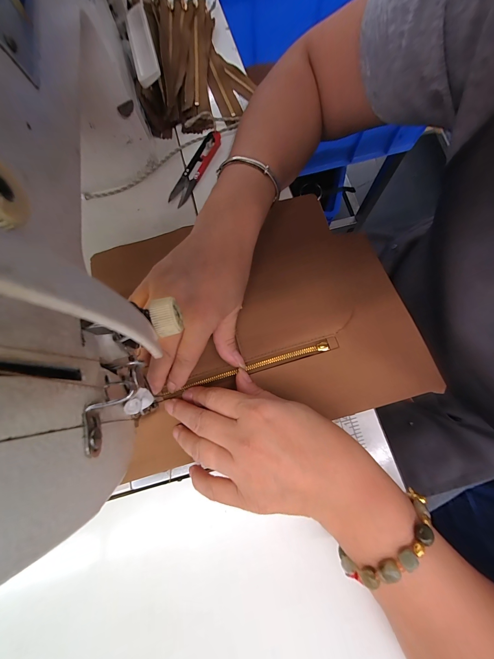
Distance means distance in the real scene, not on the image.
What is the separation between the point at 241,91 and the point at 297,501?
1.507 ft

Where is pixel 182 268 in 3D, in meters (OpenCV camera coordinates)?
(-0.052, -0.049, 0.203)

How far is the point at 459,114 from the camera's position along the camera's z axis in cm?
20.5

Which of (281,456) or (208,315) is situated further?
(208,315)

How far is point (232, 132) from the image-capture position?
31.9 cm

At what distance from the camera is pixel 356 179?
1.071 metres

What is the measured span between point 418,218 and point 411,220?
2.8cm

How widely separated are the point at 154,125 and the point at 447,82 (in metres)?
0.302

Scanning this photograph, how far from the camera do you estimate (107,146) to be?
0.870ft

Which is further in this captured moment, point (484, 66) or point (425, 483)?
point (425, 483)

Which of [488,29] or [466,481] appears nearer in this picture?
[488,29]

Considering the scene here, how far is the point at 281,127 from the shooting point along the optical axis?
24.2 cm

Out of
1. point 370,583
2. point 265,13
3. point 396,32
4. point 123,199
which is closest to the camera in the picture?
point 370,583

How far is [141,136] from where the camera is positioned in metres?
0.277

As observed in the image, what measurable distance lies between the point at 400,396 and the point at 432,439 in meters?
0.191

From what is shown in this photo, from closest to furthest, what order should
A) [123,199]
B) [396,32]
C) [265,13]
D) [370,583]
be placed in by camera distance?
1. [370,583]
2. [396,32]
3. [123,199]
4. [265,13]

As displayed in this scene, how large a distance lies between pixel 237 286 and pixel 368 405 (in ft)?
0.526

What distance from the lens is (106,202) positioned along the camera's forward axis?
30.4cm

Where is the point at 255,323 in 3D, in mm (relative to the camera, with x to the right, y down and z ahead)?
(9, -6, 254)

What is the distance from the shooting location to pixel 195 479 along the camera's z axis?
19.8 centimetres

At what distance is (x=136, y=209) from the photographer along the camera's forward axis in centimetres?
30.0

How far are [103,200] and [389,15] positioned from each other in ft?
1.027

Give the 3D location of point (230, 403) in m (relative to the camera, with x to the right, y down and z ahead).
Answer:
(-0.013, 0.057, 0.198)
